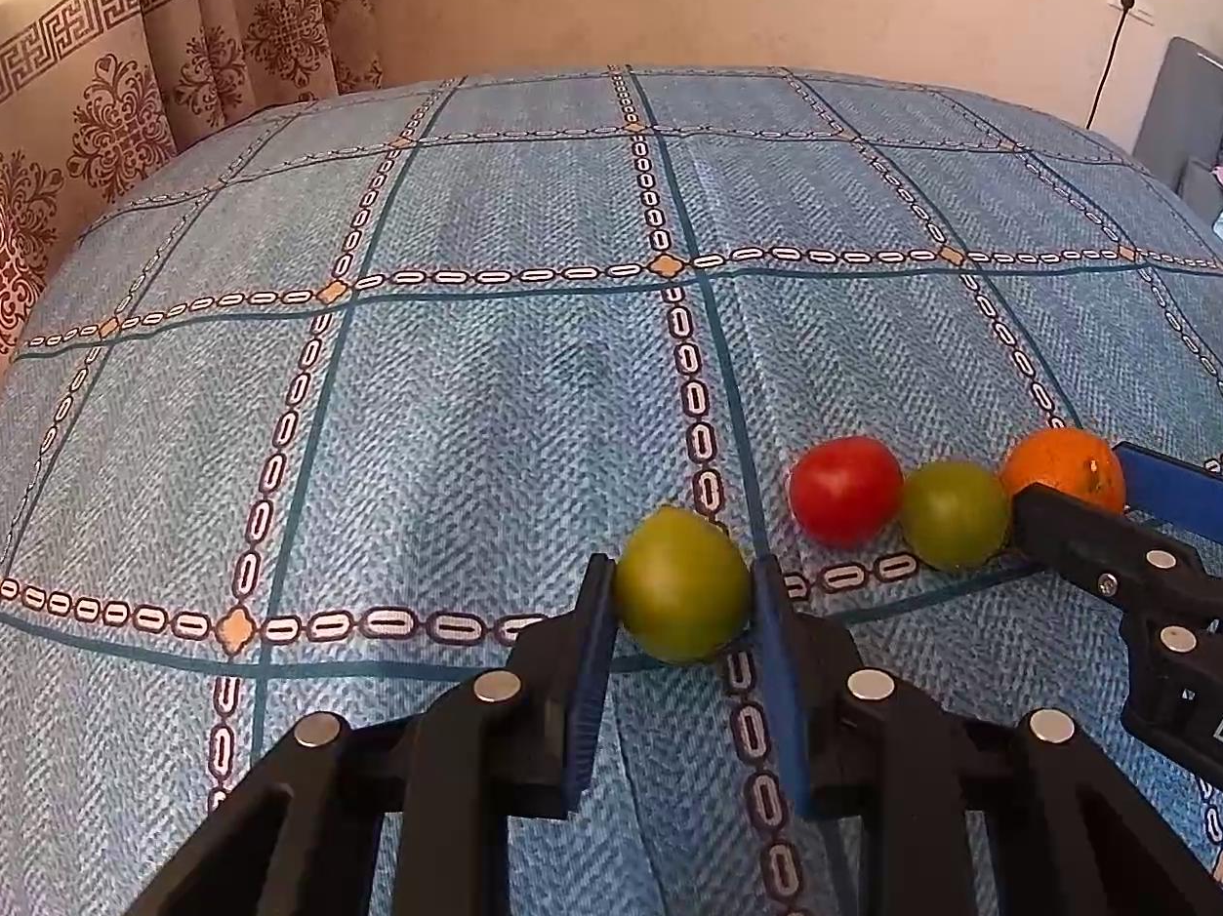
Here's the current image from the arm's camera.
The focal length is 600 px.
Using only one horizontal arrow key, which one, right or left, walks a crosshair from the green tomato at pixel (682, 583) onto the orange at pixel (1067, 459)?
Answer:
right
If the orange at pixel (1067, 459) is towed to the left on screen, is it being pulled toward the red tomato at pixel (844, 486)?
Answer:
yes
